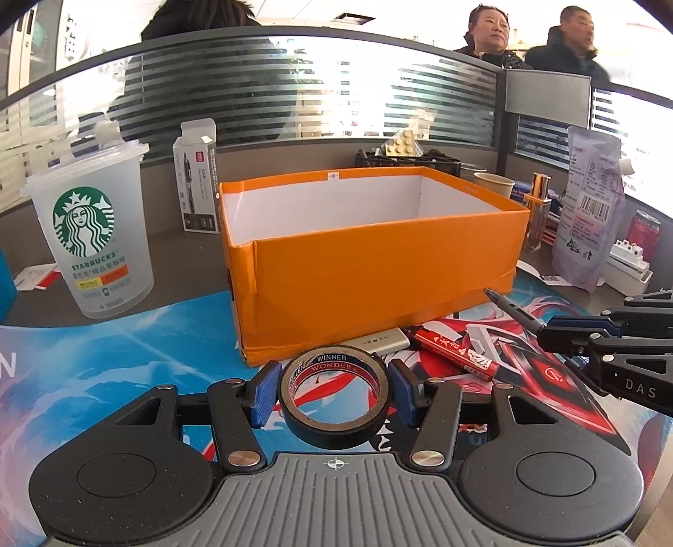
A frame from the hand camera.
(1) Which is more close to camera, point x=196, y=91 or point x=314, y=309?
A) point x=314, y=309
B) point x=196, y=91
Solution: A
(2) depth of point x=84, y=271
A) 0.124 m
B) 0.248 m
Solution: B
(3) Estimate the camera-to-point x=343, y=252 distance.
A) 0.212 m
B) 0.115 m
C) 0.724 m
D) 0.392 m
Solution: A
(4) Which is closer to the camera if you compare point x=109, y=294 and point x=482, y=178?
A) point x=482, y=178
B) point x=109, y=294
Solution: B
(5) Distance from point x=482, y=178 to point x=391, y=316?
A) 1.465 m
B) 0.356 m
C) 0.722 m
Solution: B
